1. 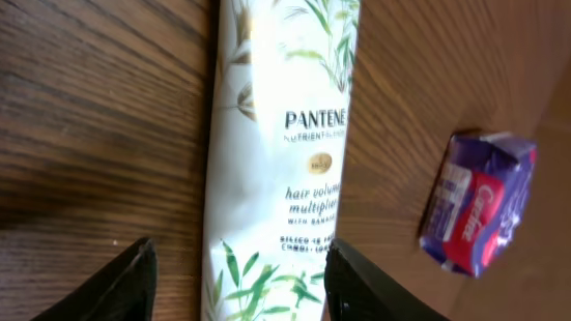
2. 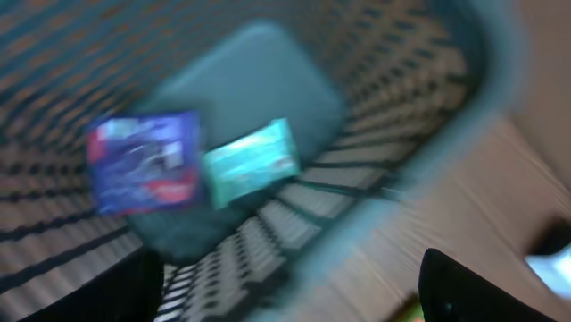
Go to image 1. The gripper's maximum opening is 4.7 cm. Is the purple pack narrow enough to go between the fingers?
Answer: No
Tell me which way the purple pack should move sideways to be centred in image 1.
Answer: left
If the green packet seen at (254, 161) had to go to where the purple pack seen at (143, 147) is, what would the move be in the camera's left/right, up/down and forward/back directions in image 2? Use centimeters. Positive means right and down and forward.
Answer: [-13.0, -1.6, -5.8]
